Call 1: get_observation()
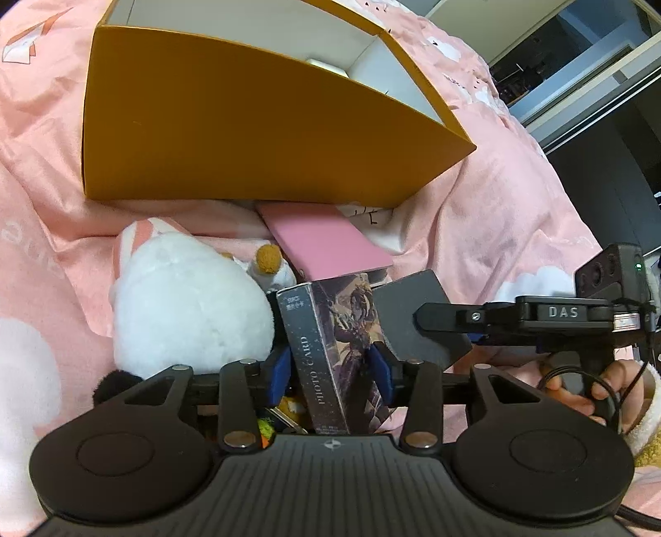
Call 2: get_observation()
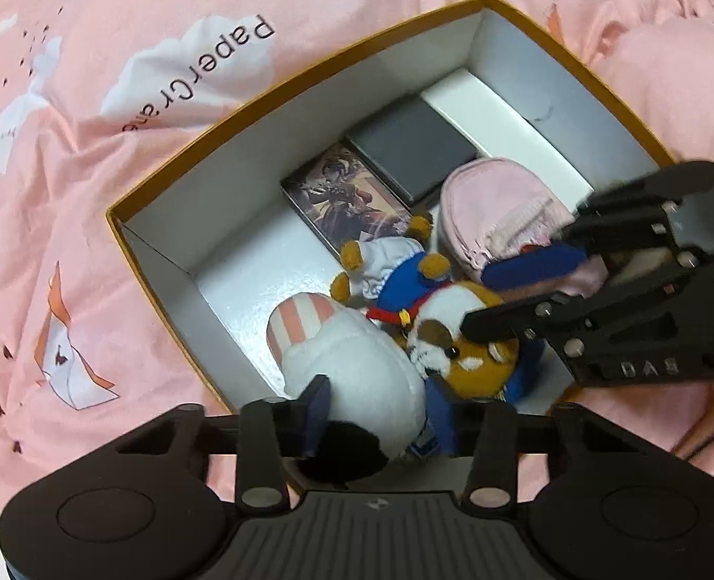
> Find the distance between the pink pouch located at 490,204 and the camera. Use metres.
0.231 metres or so.
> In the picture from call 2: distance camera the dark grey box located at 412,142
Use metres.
0.265 metres from the camera.
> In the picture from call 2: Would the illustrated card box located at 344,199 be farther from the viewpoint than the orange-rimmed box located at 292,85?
Yes.
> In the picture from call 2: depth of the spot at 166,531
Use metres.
Roughly 0.045 metres.
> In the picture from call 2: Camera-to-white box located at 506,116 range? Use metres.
0.278 metres or so.
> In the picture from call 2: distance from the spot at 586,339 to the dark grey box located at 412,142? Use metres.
It comes to 0.200 metres.
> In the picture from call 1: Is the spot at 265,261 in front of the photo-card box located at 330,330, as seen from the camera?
No.
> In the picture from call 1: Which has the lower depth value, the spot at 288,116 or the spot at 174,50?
The spot at 174,50 is the nearer one.
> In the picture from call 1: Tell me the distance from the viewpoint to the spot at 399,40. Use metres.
Its depth is about 0.574 metres.
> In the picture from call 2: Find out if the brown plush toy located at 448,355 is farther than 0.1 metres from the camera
Yes.
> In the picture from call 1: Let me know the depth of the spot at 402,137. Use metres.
About 0.205 metres.
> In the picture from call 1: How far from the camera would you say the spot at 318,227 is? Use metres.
Approximately 0.234 metres.
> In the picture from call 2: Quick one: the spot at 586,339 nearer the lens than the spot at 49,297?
Yes.
